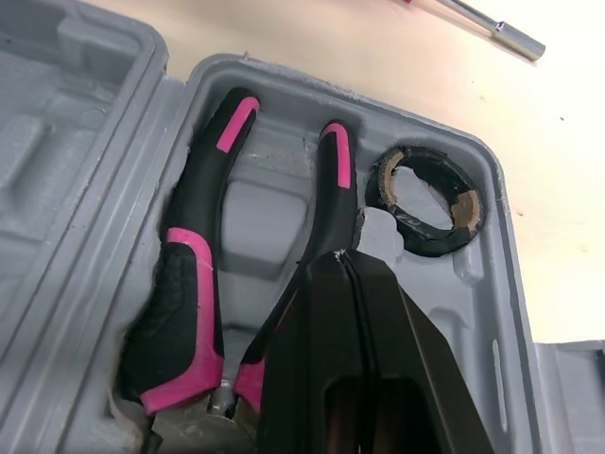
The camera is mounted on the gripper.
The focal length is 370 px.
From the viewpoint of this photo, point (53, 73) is 12.1 centimeters away.
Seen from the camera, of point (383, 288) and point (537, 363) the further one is point (537, 363).
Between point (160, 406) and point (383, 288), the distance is 5.6 centimeters.
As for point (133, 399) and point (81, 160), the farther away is point (81, 160).
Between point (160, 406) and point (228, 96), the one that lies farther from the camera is point (228, 96).
